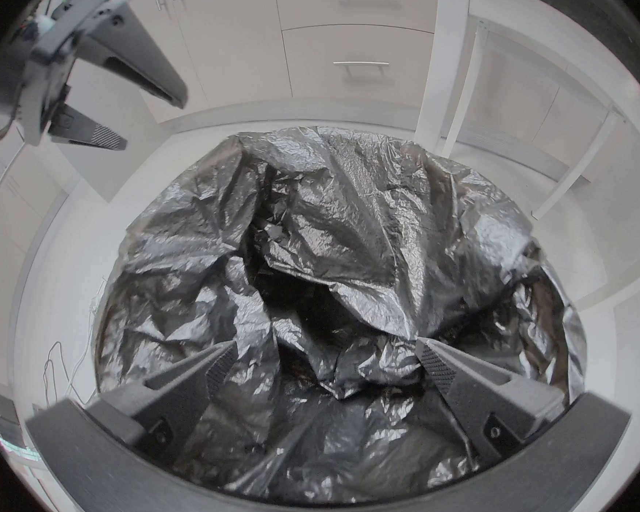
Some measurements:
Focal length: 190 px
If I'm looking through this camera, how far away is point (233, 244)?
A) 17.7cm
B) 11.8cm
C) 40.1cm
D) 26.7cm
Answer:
B
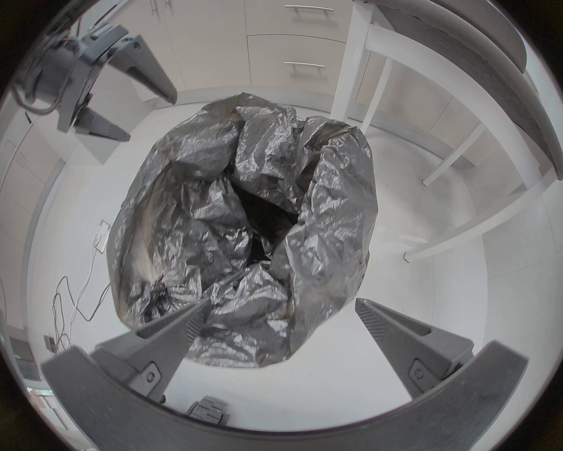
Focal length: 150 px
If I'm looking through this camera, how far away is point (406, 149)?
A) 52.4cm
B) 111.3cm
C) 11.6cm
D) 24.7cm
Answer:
A
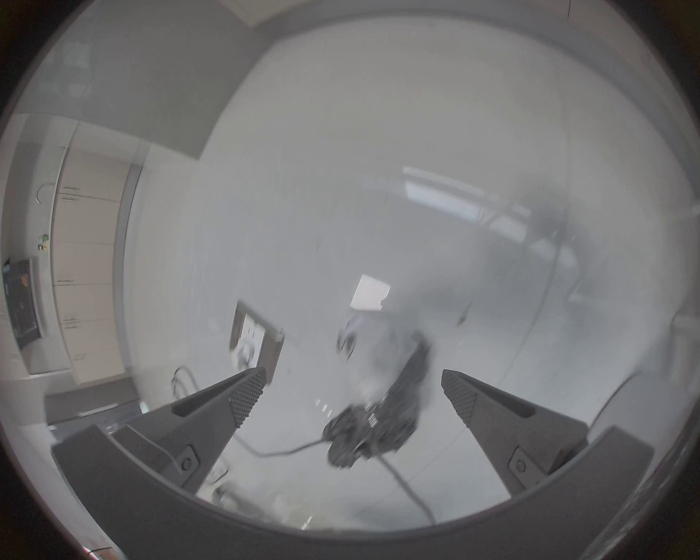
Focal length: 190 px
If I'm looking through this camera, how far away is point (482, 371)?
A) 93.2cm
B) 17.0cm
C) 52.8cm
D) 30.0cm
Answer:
B
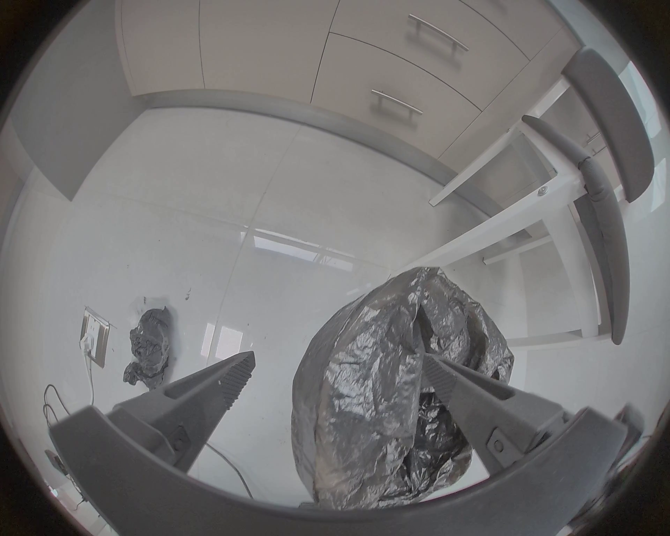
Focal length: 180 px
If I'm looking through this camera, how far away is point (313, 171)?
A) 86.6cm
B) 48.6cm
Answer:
B
